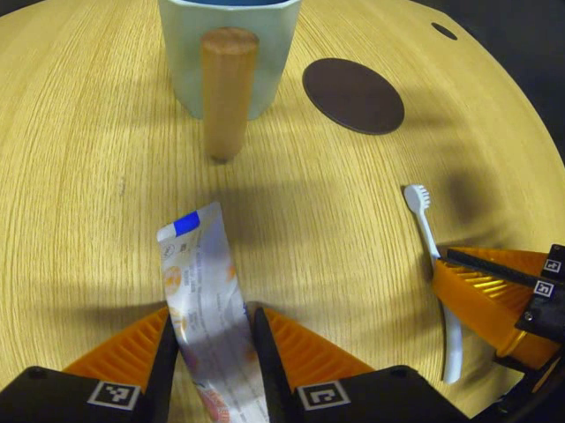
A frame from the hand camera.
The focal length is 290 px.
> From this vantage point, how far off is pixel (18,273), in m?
0.125 metres
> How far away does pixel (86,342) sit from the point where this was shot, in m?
0.127 metres
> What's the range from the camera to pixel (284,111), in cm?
21.3 centimetres
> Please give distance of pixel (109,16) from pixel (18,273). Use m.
0.350 metres
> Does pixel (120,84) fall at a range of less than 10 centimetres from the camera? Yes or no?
no
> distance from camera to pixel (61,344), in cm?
12.1 centimetres
